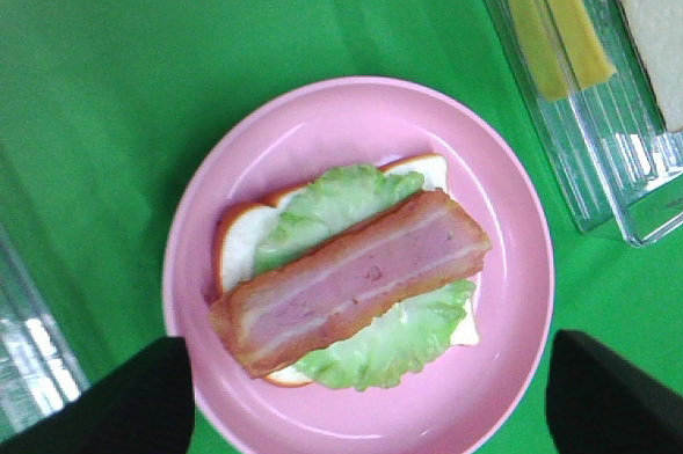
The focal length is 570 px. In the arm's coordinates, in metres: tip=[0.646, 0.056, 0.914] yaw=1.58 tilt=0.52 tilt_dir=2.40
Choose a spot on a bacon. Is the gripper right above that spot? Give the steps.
Bacon: at (423, 243)
Spot straight below the gripper: (239, 292)
Gap right in the image: about 0.092 m
Gap up in the image: about 0.024 m
Image right, in the arm's axes = (cos(yaw), sin(yaw)) = (cos(1.58), sin(1.58)) = (-0.009, 1.000)
Image up, in the arm's axes = (-sin(yaw), cos(yaw)) = (-1.000, -0.009)
Move = gap right * image right + gap up * image up = 0.092 * (-0.009, 1.000) + 0.024 * (-1.000, -0.009) = (-0.025, 0.092) m
New position = tip + move = (0.646, 0.056) + (-0.025, 0.092) = (0.621, 0.148) m
Length of the move = sqrt((-0.025)^2 + 0.092^2) = 0.095 m
Lined up (within 0.02 m)? 0.095 >= 0.02, so no
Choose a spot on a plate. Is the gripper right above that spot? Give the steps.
Plate: at (349, 440)
Spot straight below the gripper: (239, 292)
Gap right in the image: about 0.063 m
Gap up in the image: about -0.082 m
Image right, in the arm's axes = (cos(yaw), sin(yaw)) = (cos(1.58), sin(1.58)) = (-0.009, 1.000)
Image up, in the arm's axes = (-sin(yaw), cos(yaw)) = (-1.000, -0.009)
Move = gap right * image right + gap up * image up = 0.063 * (-0.009, 1.000) + (-0.082) * (-1.000, -0.009) = (0.081, 0.064) m
New position = tip + move = (0.646, 0.056) + (0.081, 0.064) = (0.727, 0.120) m
Length of the move = sqrt(0.081^2 + 0.064^2) = 0.103 m
Lined up (within 0.02 m)? 0.103 >= 0.02, so no
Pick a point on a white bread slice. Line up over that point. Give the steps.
White bread slice: at (681, 14)
Spot straight below the gripper: (239, 292)
Gap right in the image: about 0.263 m
Gap up in the image: about 0.167 m
Image right, in the arm's axes = (cos(yaw), sin(yaw)) = (cos(1.58), sin(1.58)) = (-0.009, 1.000)
Image up, in the arm's axes = (-sin(yaw), cos(yaw)) = (-1.000, -0.009)
Move = gap right * image right + gap up * image up = 0.263 * (-0.009, 1.000) + 0.167 * (-1.000, -0.009) = (-0.169, 0.261) m
New position = tip + move = (0.646, 0.056) + (-0.169, 0.261) = (0.477, 0.317) m
Length of the move = sqrt((-0.169)^2 + 0.261^2) = 0.311 m
Lined up to begin with (within 0.02 m)? 0.311 >= 0.02, so no
